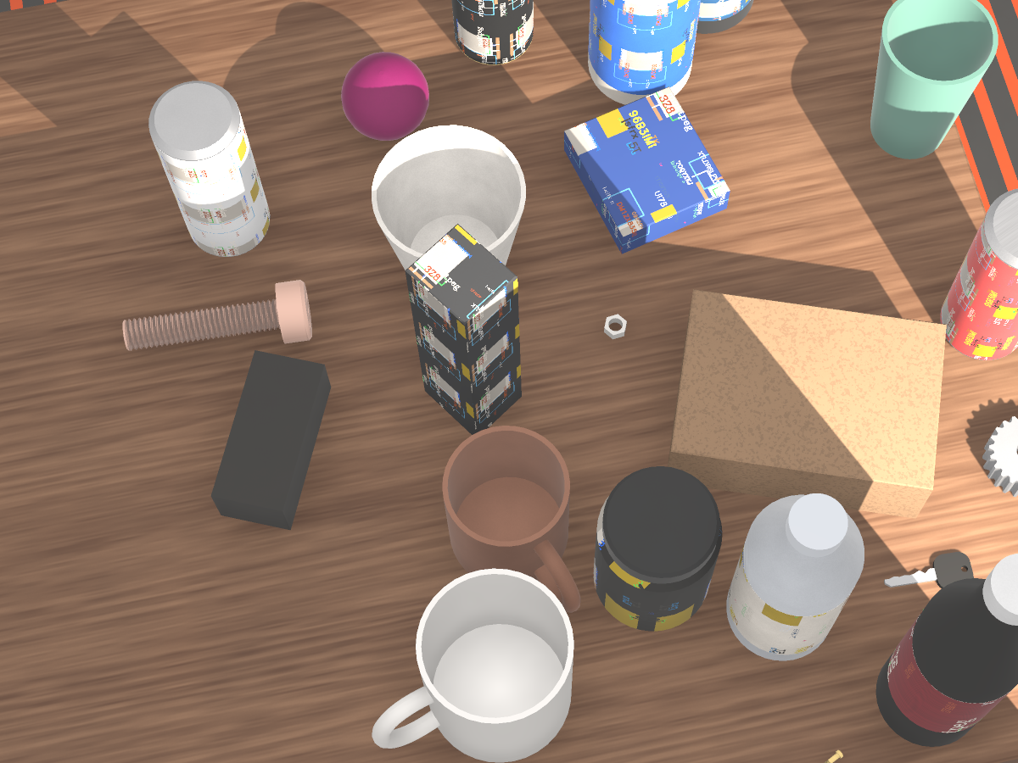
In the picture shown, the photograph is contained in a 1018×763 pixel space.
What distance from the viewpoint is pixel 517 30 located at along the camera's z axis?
119.7 centimetres

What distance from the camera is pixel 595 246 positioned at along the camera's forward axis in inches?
46.43

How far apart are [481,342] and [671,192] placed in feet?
0.71

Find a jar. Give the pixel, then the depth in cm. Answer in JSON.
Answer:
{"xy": [657, 548], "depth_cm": 98.8}

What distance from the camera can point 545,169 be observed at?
3.940 ft

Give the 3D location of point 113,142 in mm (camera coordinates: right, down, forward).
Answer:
(-260, -157, 1215)

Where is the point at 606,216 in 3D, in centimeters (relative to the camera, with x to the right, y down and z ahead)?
(6.2, -10.5, 117.1)

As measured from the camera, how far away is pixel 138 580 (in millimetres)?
1101

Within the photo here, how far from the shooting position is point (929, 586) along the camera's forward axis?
1.09m

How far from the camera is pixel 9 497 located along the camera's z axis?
1123 millimetres

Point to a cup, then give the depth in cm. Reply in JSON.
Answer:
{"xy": [448, 191], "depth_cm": 116.4}

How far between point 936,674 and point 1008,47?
53.45 inches

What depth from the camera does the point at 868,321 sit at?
43.14 inches

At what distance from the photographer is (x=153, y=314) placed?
116.7 centimetres

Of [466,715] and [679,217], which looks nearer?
[466,715]

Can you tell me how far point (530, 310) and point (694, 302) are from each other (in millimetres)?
114

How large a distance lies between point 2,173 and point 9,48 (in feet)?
0.31

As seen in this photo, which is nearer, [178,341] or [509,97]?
[178,341]

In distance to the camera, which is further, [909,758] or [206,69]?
[206,69]
